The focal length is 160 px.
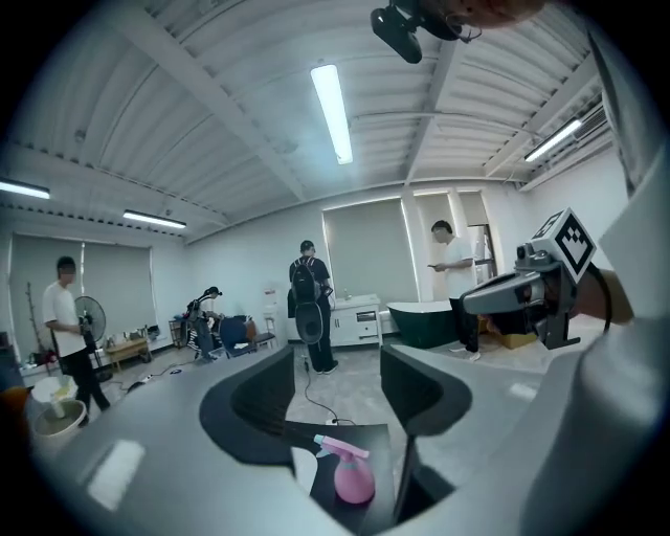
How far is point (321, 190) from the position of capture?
2629 mm

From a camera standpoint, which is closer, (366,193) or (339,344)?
(339,344)

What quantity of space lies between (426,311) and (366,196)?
2216mm

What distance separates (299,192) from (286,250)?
1121 millimetres

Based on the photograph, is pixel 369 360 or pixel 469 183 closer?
pixel 369 360

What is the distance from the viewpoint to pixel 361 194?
109.38 inches

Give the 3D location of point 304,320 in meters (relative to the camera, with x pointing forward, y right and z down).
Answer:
(1.693, -0.371, 0.560)

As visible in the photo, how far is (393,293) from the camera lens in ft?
9.125

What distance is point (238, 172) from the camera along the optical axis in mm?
1803

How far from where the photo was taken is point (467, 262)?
1.394 meters

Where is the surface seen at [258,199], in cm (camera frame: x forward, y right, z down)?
(266.1, -150.3, -135.4)

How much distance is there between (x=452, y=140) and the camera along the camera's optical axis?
5.153 feet

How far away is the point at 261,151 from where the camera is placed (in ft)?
4.506

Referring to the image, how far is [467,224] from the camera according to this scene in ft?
8.365

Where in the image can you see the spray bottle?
(352, 475)

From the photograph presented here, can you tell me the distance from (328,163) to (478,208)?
3.086 metres

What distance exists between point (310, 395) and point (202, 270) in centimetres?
387.1

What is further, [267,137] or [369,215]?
[369,215]
